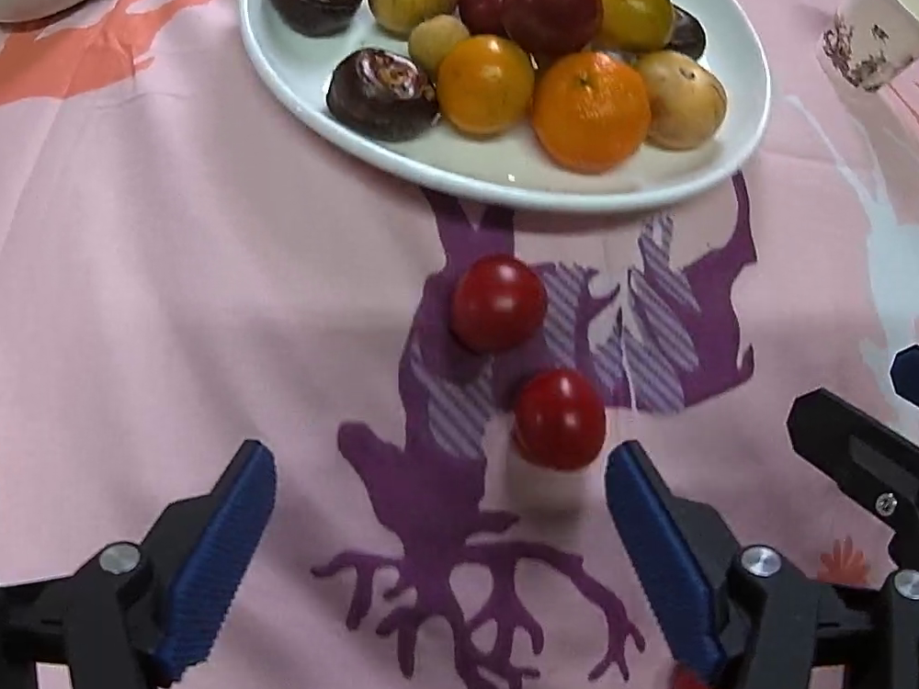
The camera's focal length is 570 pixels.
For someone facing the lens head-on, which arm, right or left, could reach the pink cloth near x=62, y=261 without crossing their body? Right.
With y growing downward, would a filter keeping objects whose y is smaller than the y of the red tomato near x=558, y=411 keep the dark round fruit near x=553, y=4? Yes.
